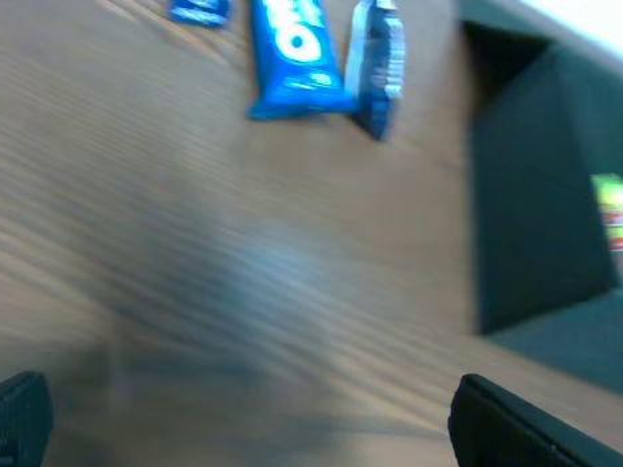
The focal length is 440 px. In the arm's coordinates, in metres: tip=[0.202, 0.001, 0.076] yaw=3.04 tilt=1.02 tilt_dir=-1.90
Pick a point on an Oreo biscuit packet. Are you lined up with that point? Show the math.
Oreo biscuit packet: pixel (300, 81)
Going straight down, the gripper lands at: (164, 437)
Offset right in the image ≈ 0.050 m
Offset up in the image ≈ 0.180 m
Image right, in the arm's axes = (cos(yaw), sin(yaw)) = (cos(3.04), sin(3.04)) = (-0.995, 0.101)
Image up, in the arm's axes = (-sin(yaw), cos(yaw)) = (-0.101, -0.995)
Move = offset right × image right + offset up × image up = 0.050 × (-0.995, 0.101) + 0.180 × (-0.101, -0.995) = (-0.068, -0.174) m
Target = tip + move = (0.202, 0.001) + (-0.068, -0.174) = (0.134, -0.173) m
Length of the move = √((-0.068)² + (-0.174)²) = 0.187 m
Lined up (within 0.02 m)? 0.187 ≥ 0.02, so no
